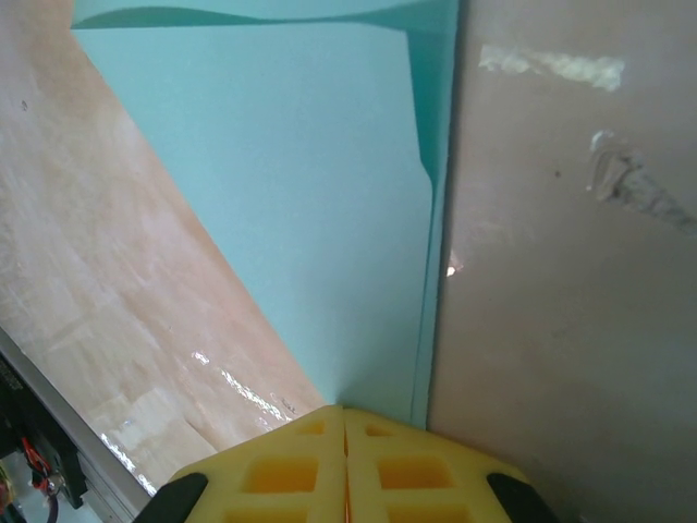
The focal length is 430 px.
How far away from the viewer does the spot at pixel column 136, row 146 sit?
4.2 in
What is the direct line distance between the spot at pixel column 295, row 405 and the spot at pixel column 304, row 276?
1.5 in
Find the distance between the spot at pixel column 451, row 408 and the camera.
2.8 in
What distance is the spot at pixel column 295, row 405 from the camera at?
4.0 in
